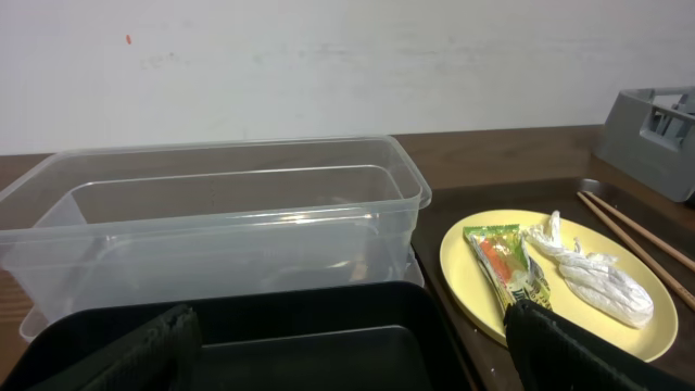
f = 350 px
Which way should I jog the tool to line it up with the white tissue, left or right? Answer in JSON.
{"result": "right"}
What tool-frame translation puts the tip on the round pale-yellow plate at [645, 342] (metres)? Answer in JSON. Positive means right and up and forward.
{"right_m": 0.223, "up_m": -0.143, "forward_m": 0.117}
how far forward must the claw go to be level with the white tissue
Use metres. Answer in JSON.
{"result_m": 0.155}
